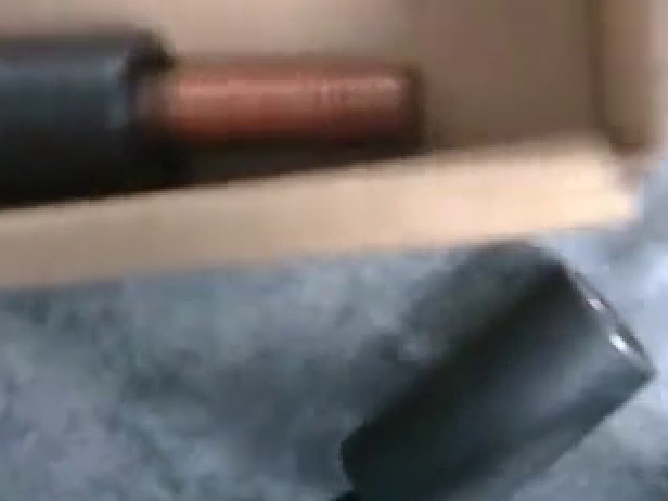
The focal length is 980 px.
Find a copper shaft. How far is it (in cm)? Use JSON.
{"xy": [250, 100], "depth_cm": 10.5}
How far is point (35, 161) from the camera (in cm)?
10.4
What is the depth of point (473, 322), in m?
0.12
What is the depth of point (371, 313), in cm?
12.1
